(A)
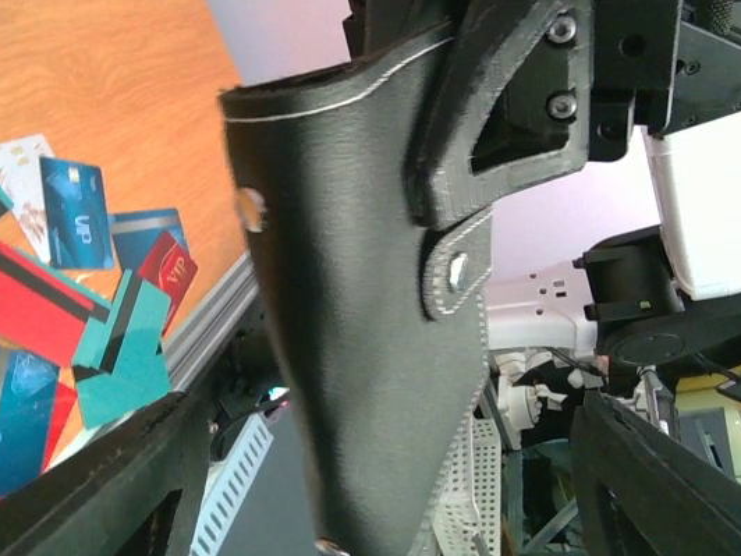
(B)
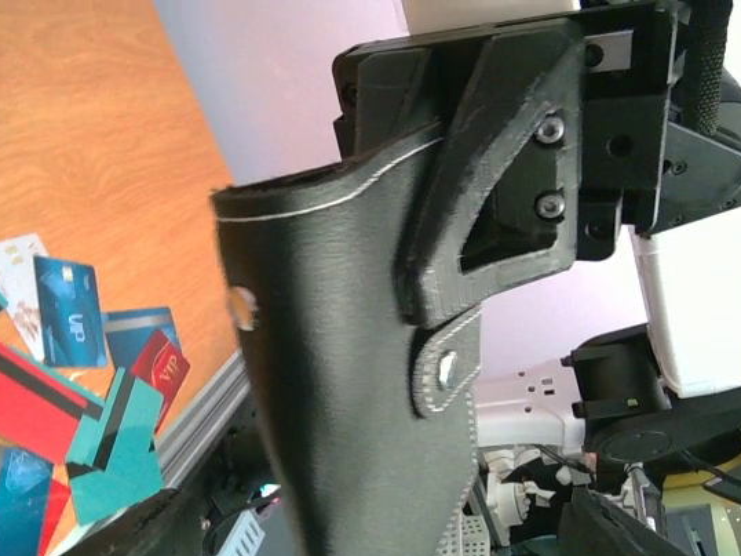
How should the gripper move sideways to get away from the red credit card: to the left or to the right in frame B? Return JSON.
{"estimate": "right"}

